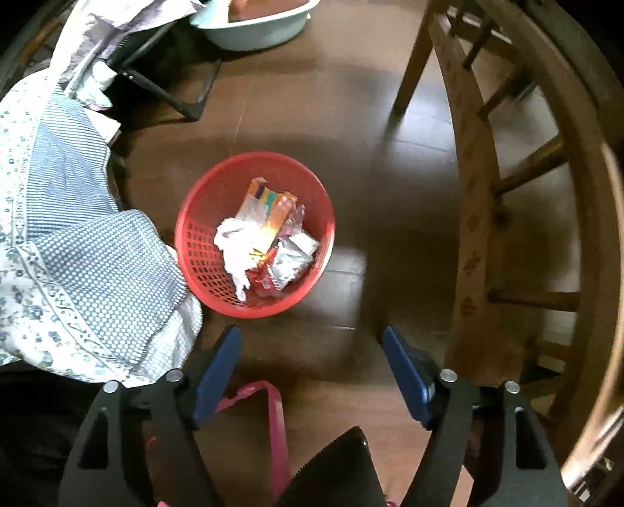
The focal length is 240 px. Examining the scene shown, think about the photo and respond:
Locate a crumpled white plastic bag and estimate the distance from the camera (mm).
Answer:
(233, 249), 338 mm

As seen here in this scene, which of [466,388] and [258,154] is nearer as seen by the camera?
[466,388]

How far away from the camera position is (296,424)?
44.2cm

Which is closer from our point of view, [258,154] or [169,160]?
[258,154]

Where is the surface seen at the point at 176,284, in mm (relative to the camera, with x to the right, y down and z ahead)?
(-210, 28, 325)

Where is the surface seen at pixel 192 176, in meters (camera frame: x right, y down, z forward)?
(-0.285, -0.211, 0.489)

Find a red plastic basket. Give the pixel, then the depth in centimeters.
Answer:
(202,252), 32.8 centimeters

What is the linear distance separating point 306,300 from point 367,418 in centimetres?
29.3

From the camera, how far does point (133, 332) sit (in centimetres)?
21.3

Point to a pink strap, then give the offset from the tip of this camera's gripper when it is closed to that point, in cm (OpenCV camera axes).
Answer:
[273, 421], offset (-6.4, 21.0, 19.1)

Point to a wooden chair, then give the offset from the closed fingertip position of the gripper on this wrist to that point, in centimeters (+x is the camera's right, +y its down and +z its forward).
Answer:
[507, 195], offset (14.2, -8.9, -0.2)

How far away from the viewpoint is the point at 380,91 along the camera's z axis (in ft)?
1.532

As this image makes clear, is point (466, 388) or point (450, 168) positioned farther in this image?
point (450, 168)

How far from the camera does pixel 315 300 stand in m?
0.454

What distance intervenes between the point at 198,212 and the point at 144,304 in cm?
14.8

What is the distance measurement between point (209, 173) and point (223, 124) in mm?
315

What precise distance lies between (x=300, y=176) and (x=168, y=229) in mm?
380

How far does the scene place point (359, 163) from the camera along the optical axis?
46.2 centimetres

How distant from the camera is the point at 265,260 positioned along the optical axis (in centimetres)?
32.2

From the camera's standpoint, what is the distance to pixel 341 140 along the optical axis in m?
0.467

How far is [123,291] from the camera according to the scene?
0.222 m
